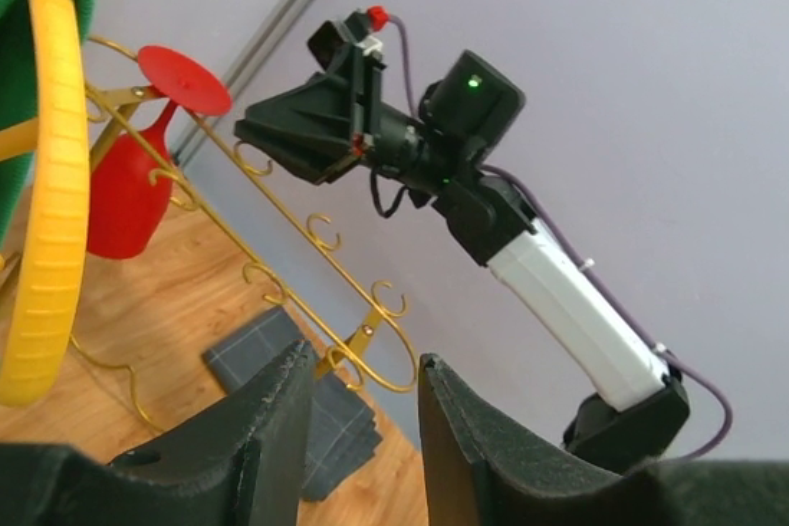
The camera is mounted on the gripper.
Operator: how far forward must the claw go to be level with the green light at (x=473, y=81)
(in cm) Answer in JSON.
Robot: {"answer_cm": 35.1}
Operator: Exercise: find the lateral displacement from the fingertips to the green light at (x=473, y=81). (in cm) Answer in JSON. Positive means right.
Robot: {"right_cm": 8.3}
